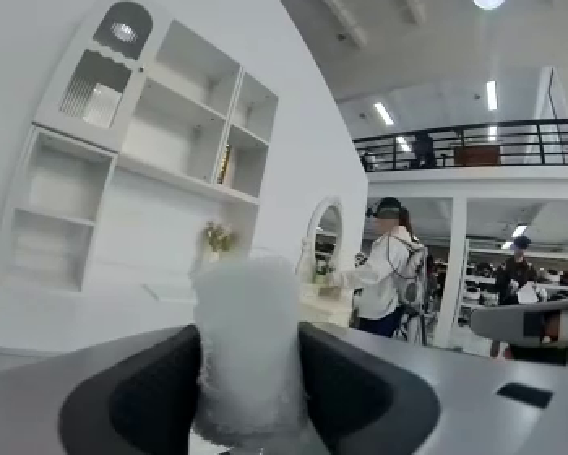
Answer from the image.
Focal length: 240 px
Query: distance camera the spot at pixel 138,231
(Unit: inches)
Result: 38.1 inches.
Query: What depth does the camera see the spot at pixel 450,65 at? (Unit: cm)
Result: 368.8 centimeters.
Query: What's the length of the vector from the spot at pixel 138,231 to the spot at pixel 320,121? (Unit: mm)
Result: 1682 millimeters.
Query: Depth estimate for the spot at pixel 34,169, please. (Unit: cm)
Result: 61.5 centimeters.
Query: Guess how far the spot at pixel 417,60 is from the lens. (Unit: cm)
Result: 399.0 centimeters.
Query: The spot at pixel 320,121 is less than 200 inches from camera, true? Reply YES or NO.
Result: YES.
